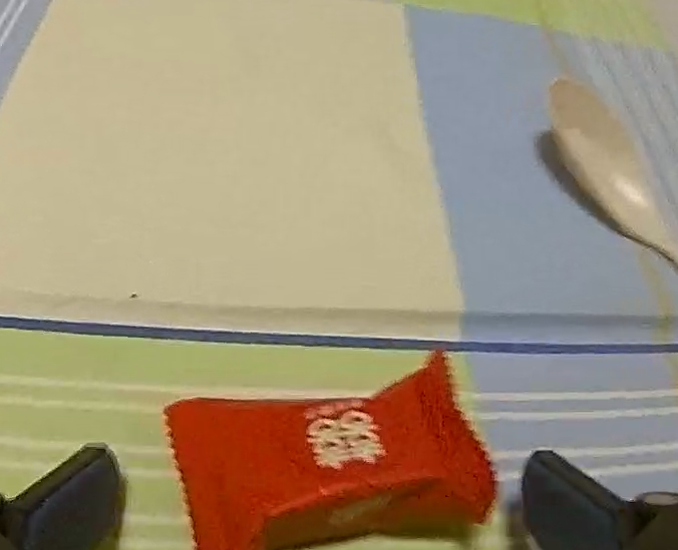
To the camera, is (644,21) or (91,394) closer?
(91,394)

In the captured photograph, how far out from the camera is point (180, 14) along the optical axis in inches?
10.83

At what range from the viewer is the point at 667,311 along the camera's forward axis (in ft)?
0.736

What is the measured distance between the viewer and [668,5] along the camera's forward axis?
1.241 ft

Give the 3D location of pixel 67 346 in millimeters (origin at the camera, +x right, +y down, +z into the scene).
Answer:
(-67, 18, 177)

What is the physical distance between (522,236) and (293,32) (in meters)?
0.122

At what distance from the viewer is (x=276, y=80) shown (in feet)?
0.847

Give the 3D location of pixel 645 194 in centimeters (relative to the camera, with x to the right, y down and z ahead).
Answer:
(10.7, -2.8, 24.6)

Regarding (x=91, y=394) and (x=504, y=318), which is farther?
(x=504, y=318)

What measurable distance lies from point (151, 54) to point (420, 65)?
0.102 metres

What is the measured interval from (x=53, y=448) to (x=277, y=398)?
55 millimetres

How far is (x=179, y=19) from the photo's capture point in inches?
10.78

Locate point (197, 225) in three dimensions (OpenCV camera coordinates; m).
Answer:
(-0.040, -0.014, 0.209)

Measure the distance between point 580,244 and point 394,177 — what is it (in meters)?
0.064

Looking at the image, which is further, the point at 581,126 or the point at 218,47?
the point at 218,47

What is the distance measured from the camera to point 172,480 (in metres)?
0.160

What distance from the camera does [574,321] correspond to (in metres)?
0.214

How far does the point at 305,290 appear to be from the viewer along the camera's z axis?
0.202m

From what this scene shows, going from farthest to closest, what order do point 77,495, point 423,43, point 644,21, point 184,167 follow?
point 644,21 → point 423,43 → point 184,167 → point 77,495

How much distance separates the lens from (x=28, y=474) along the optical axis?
153 millimetres

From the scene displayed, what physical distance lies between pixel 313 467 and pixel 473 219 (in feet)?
0.368

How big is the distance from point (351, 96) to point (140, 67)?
0.247 ft

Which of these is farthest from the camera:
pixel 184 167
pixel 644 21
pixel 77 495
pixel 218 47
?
pixel 644 21
